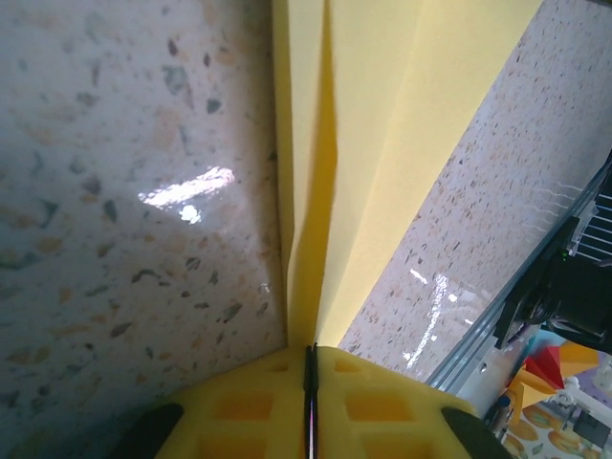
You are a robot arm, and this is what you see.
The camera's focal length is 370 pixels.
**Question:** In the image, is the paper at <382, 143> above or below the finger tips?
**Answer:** Above

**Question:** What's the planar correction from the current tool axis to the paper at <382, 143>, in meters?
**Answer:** Right by 0.015 meters; up by 0.052 meters

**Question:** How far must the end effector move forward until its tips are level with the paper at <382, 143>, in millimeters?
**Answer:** 15 millimeters

